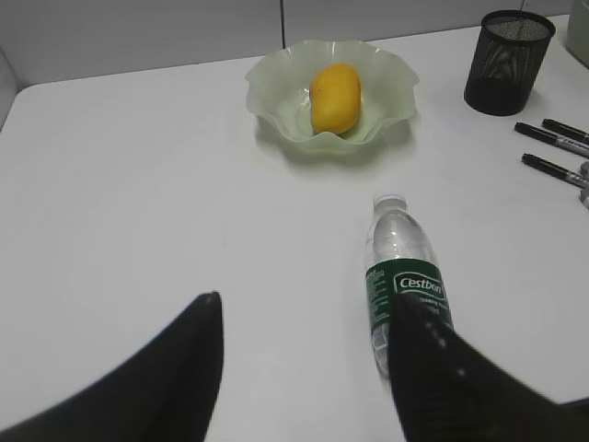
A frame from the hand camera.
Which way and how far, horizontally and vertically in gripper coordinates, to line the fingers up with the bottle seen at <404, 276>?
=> Right: 0.082 m, then down: 0.107 m.
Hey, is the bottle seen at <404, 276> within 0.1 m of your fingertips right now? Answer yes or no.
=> No.
